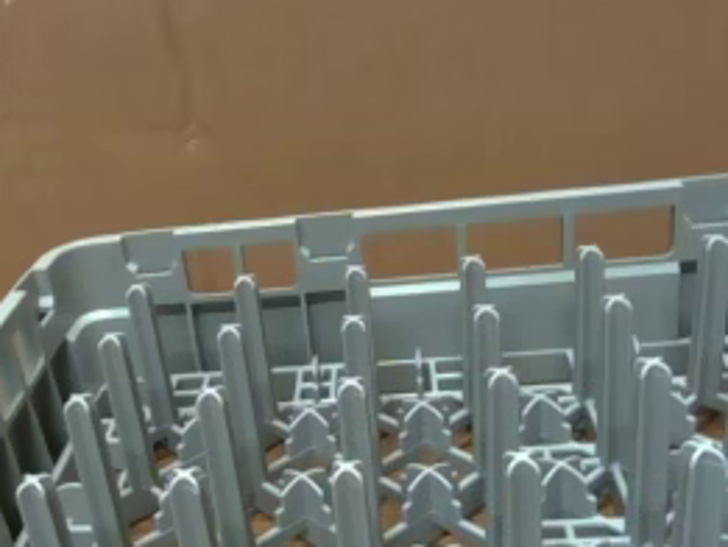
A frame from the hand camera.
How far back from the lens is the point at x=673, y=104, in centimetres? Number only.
57.9
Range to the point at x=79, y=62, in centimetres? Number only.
57.7
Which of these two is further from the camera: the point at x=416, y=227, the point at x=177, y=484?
point at x=416, y=227
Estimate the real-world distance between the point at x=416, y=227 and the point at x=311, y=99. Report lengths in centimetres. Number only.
15.6
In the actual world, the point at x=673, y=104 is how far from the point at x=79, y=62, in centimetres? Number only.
36.7
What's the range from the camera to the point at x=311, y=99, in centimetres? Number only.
58.3
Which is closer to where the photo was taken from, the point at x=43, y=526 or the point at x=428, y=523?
point at x=43, y=526
